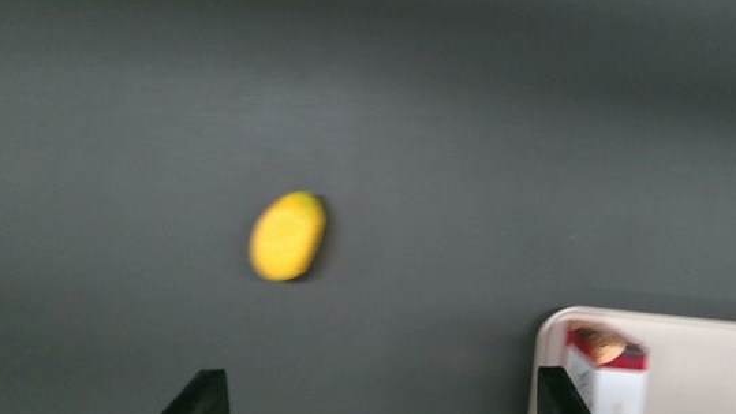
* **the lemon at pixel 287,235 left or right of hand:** Left.
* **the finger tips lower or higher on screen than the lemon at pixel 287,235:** Lower.
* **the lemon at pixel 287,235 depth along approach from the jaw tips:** 0.302 m.
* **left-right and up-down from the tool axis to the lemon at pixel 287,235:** Left by 0.100 m / down by 0.029 m.
